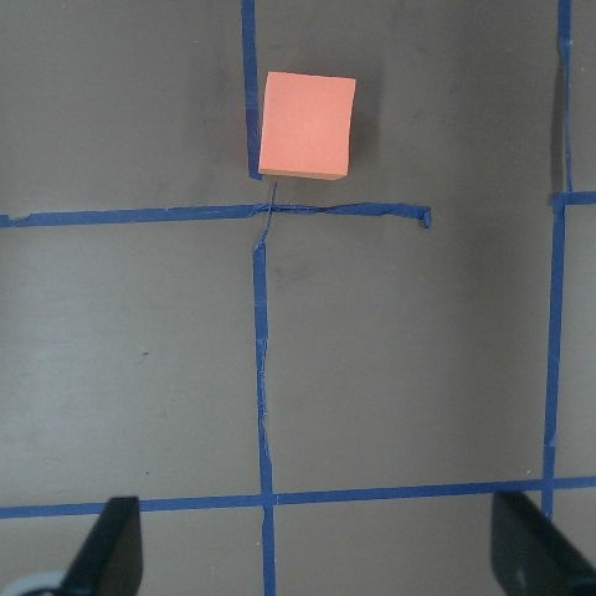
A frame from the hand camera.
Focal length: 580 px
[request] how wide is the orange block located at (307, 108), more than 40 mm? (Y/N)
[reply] Y.
